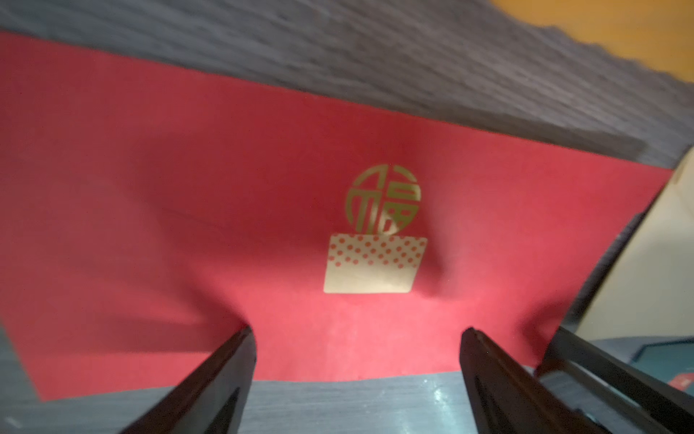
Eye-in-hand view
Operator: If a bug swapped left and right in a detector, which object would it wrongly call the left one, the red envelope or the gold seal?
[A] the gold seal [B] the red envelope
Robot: [A] the gold seal
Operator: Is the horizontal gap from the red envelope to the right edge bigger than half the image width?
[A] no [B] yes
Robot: [B] yes
